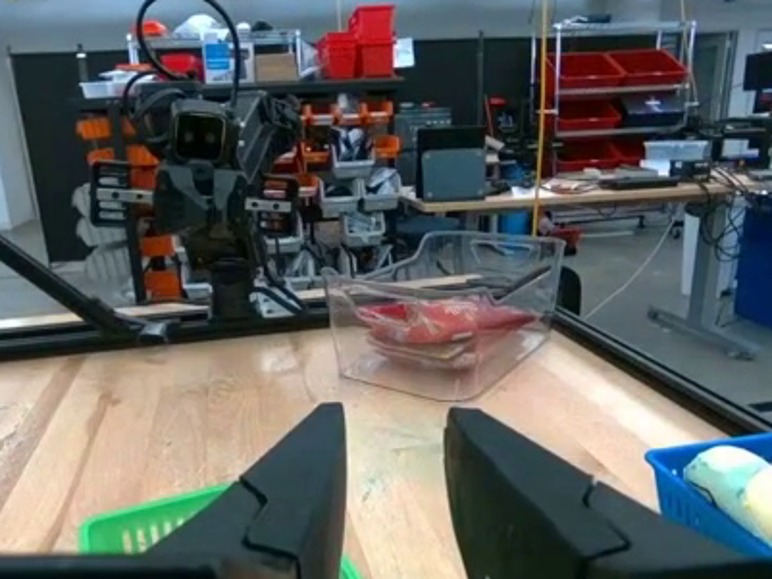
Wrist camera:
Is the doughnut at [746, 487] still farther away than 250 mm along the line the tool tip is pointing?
no
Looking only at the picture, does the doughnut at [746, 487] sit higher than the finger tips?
no
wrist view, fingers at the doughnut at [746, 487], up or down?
down
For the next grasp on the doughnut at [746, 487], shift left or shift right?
right
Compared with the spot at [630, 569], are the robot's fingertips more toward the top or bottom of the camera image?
top
